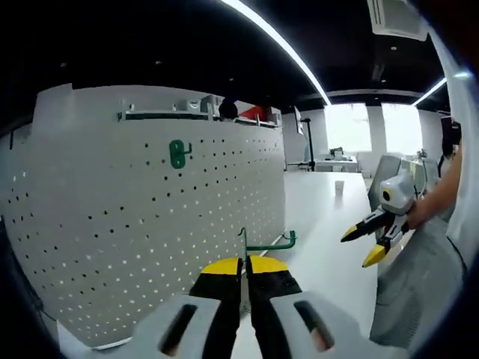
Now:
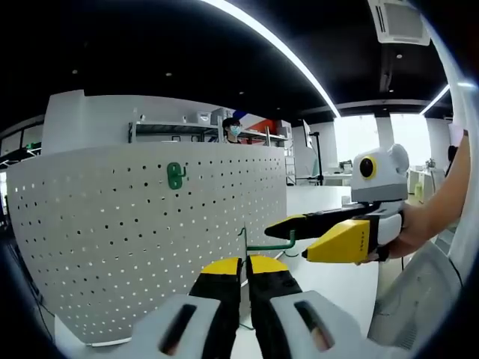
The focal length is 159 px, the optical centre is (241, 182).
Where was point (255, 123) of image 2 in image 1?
[244, 110]
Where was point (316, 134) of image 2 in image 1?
[308, 120]
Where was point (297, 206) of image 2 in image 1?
[291, 190]
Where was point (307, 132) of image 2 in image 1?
[299, 119]
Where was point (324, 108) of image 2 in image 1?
[314, 95]
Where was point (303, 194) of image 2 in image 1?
[296, 180]
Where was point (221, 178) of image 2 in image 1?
[224, 157]
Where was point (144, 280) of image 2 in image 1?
[147, 270]
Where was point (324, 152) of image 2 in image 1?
[315, 138]
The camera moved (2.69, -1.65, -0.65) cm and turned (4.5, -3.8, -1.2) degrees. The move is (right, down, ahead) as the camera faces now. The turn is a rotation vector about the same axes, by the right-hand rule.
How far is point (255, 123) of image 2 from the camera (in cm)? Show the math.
Match in image 1: (244, 110)
Lens distortion: too large to triangulate
Depth by eye ≈ 435.6 cm
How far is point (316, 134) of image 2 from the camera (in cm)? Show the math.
Match in image 1: (308, 120)
Lens distortion: too large to triangulate
Depth by eye ≈ 196.6 cm
